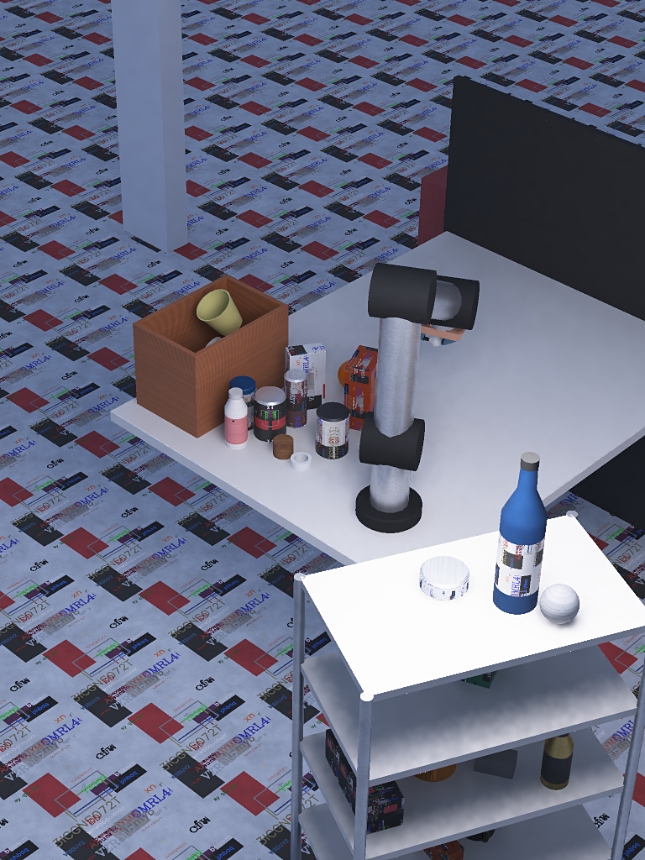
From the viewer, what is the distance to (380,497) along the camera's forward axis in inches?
144.66

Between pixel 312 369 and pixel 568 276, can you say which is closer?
pixel 312 369

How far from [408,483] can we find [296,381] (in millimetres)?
403

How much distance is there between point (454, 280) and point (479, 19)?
13.388 ft

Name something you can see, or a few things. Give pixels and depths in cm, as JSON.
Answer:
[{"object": "can", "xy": [296, 397], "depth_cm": 393.7}]

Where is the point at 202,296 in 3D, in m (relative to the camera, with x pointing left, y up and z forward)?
(0.278, 0.310, 4.065)

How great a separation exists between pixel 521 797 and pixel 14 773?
4.422ft

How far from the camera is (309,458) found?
3869 mm

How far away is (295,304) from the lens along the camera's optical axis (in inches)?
221.47

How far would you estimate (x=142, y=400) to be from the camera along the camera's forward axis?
13.253 ft

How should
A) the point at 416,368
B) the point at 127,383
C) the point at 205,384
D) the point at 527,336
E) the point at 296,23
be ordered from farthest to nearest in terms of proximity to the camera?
the point at 296,23, the point at 127,383, the point at 527,336, the point at 205,384, the point at 416,368

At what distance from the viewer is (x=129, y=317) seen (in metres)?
5.545

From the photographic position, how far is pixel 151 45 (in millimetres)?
5465

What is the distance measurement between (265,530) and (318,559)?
0.609 ft

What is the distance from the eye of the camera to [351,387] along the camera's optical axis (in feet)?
12.890

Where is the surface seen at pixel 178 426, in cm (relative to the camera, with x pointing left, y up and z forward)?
(32.8, 0.9, 398.4)

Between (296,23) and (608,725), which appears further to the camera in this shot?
(296,23)

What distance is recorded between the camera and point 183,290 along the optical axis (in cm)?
568.4
